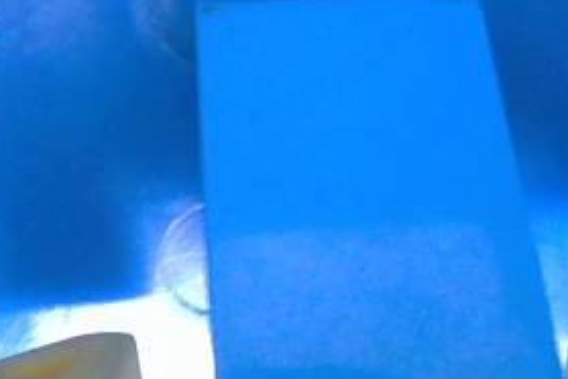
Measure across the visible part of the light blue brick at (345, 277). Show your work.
Real size ≈ 3.1 cm
Edge pixels: (209, 284), (540, 268)
Apparent size = sqrt((540 - 209)^2 + (284 - 268)^2) = 331 px
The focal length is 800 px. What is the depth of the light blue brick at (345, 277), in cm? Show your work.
Distance = focal length * real size / apparent size = 800 * 3.1 / 331 = 7.5 cm
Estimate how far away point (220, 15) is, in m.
0.090
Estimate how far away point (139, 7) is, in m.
0.094
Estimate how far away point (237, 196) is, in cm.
7.7
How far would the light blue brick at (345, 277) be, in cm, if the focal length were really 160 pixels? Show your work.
Distance = focal length * real size / apparent size = 160 * 3.1 / 331 = 1.5 cm
